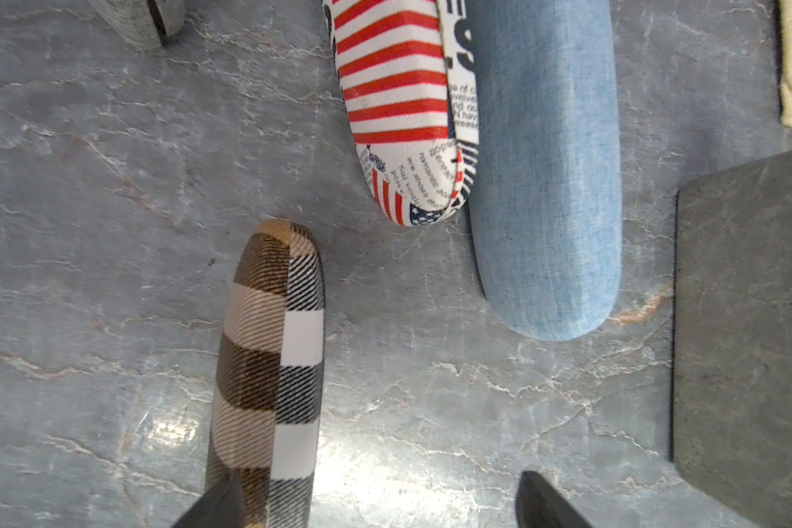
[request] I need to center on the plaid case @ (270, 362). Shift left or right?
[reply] It's left for the plaid case @ (270, 362).
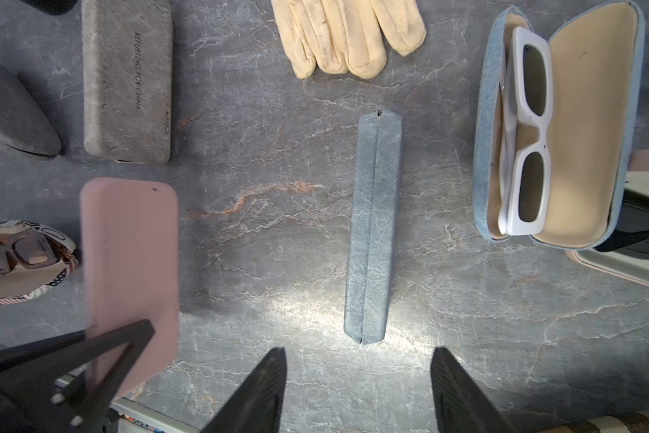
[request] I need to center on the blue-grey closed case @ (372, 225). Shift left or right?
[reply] It's right for the blue-grey closed case @ (372, 225).
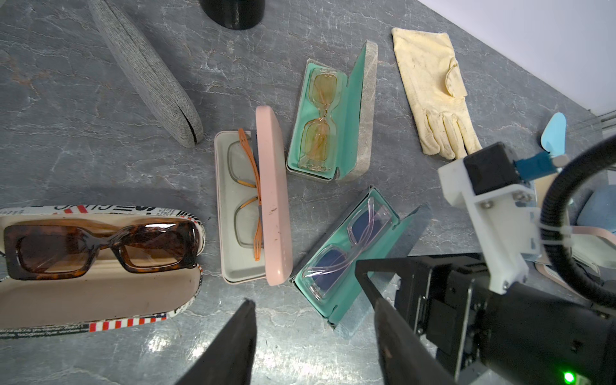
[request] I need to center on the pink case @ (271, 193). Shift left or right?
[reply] It's left for the pink case @ (271, 193).
